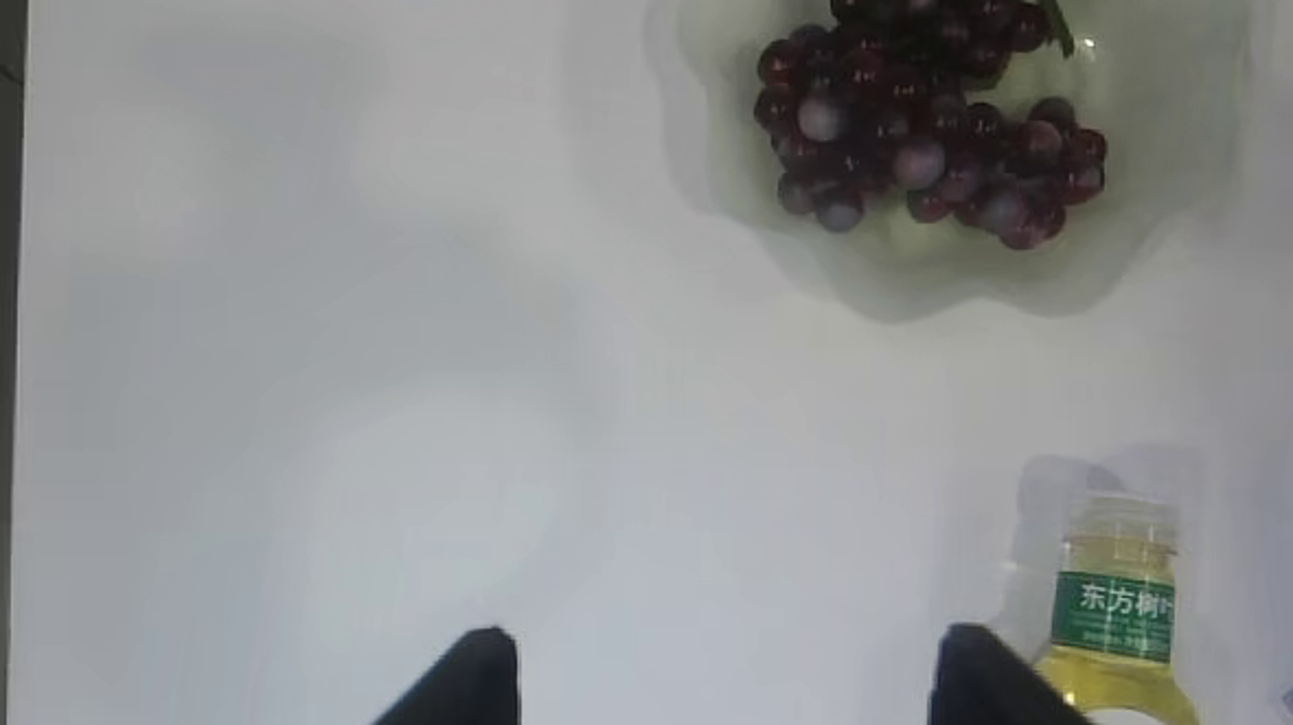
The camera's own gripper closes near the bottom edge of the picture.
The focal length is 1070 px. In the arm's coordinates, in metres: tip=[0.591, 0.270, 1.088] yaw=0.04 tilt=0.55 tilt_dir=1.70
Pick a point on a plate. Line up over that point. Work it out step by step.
Plate: pixel (1151, 125)
Going straight down, the gripper lands at: (754, 635)
Offset right in the image ≈ 0.167 m
Offset up in the image ≈ 0.213 m
Image right, in the arm's axes = (cos(yaw), sin(yaw)) = (cos(0.04), sin(0.04)) = (0.999, 0.040)
Image up, in the arm's axes = (-sin(yaw), cos(yaw)) = (-0.040, 0.999)
Move = offset right × image right + offset up × image up = 0.167 × (0.999, 0.040) + 0.213 × (-0.040, 0.999) = (0.158, 0.219) m
Goal = tip + move = (0.591, 0.270) + (0.158, 0.219) = (0.749, 0.489) m
Distance to move = √(0.158² + 0.219²) = 0.270 m
Lined up before moving (within 0.02 m)? 0.270 ≥ 0.02, so no
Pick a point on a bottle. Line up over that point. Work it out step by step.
Bottle: pixel (1118, 629)
Going straight down, the gripper lands at: (754, 635)
Offset right in the image ≈ 0.128 m
Offset up in the image ≈ 0.005 m
Image right, in the arm's axes = (cos(yaw), sin(yaw)) = (cos(0.04), sin(0.04)) = (0.999, 0.040)
Image up, in the arm's axes = (-sin(yaw), cos(yaw)) = (-0.040, 0.999)
Move = offset right × image right + offset up × image up = 0.128 × (0.999, 0.040) + 0.005 × (-0.040, 0.999) = (0.128, 0.010) m
Goal = tip + move = (0.591, 0.270) + (0.128, 0.010) = (0.719, 0.280) m
Distance to move = √(0.128² + 0.010²) = 0.128 m
Lined up before moving (within 0.02 m)? 0.128 ≥ 0.02, so no
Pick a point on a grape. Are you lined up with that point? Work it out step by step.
Grape: pixel (932, 82)
Going straight down, the gripper lands at: (754, 635)
Offset right in the image ≈ 0.067 m
Offset up in the image ≈ 0.205 m
Image right, in the arm's axes = (cos(yaw), sin(yaw)) = (cos(0.04), sin(0.04)) = (0.999, 0.040)
Image up, in the arm's axes = (-sin(yaw), cos(yaw)) = (-0.040, 0.999)
Move = offset right × image right + offset up × image up = 0.067 × (0.999, 0.040) + 0.205 × (-0.040, 0.999) = (0.059, 0.207) m
Goal = tip + move = (0.591, 0.270) + (0.059, 0.207) = (0.650, 0.477) m
Distance to move = √(0.059² + 0.207²) = 0.215 m
Lined up (within 0.02 m)? 0.215 ≥ 0.02, so no
